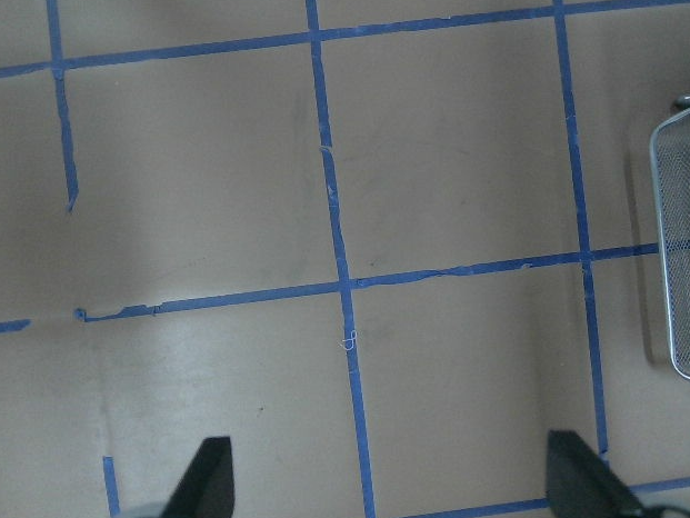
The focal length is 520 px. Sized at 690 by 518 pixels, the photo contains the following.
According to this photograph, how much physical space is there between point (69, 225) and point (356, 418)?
329 millimetres

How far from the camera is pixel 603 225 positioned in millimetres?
501

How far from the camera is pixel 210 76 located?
0.486 meters

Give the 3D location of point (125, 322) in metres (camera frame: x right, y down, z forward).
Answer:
(-0.209, 0.061, 0.492)

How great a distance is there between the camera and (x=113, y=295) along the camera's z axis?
491 millimetres

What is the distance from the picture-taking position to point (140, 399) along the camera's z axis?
0.495 m

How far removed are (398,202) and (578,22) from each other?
0.801 feet

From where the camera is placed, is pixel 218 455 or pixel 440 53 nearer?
pixel 218 455

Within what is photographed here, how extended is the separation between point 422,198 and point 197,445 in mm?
321

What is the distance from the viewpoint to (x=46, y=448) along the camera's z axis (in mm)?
494

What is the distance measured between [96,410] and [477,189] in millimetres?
422

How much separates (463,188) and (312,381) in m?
0.236

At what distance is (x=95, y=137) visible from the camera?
0.485 metres

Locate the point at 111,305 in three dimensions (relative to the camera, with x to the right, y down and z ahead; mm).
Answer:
(-221, 44, 491)

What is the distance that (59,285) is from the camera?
19.25 inches

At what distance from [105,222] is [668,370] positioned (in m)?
0.565

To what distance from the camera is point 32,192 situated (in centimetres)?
48.5

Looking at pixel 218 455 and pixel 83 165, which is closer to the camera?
pixel 218 455

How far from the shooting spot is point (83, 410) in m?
0.494

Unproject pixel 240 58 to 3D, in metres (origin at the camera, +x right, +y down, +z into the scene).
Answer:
(-0.098, -0.188, 0.486)
